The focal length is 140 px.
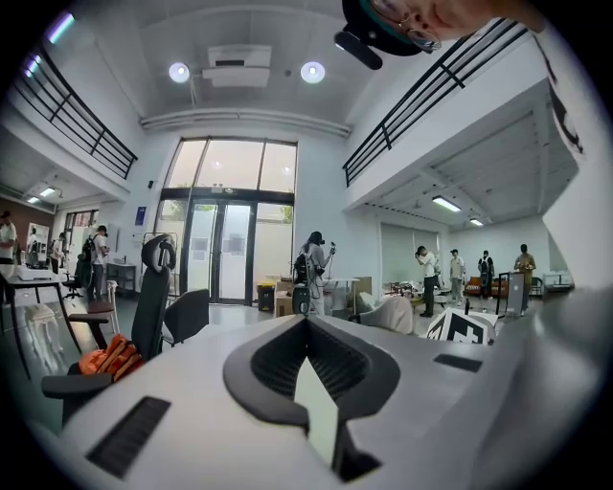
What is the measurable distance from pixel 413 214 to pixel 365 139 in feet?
9.757

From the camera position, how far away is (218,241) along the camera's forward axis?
3.086 metres

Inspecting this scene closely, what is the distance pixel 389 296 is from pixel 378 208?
2538mm

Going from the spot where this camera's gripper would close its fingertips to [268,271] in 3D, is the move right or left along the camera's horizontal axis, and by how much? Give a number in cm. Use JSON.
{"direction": "left", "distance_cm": 86.7}

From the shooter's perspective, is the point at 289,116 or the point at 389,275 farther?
the point at 389,275

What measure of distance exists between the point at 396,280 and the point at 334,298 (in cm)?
226.2

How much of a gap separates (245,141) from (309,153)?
191.7 cm

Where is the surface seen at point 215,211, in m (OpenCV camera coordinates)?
(-2.146, -0.830, 3.131)

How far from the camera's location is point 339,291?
121.88 inches

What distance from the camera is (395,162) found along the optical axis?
6.237 feet

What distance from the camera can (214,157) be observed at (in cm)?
324.5

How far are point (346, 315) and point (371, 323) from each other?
6.023 feet

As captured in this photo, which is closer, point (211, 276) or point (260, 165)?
point (211, 276)

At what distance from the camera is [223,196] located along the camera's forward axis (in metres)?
3.192

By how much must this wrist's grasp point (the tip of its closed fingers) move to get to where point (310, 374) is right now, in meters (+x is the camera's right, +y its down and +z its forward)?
(0.008, 0.306, 0.214)

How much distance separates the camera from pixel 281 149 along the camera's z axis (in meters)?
3.736

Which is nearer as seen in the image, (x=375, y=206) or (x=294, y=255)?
(x=294, y=255)

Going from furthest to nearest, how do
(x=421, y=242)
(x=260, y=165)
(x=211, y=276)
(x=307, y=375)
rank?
1. (x=421, y=242)
2. (x=260, y=165)
3. (x=211, y=276)
4. (x=307, y=375)

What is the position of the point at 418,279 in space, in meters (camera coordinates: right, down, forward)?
(3.840, 1.179, 4.150)

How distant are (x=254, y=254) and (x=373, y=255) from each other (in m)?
3.047

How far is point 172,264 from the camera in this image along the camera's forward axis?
549 mm

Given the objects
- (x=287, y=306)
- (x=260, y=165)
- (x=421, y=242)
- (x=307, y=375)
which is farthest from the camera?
(x=421, y=242)

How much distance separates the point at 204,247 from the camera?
2982mm

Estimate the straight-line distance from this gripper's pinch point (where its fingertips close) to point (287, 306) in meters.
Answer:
2.444

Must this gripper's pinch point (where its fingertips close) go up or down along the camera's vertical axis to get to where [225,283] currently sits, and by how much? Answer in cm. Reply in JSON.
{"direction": "down", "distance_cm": 83.6}

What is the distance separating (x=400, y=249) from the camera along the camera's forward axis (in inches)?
158.91

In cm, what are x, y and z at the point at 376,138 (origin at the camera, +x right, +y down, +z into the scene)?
(146.2, -219.2, 238.9)
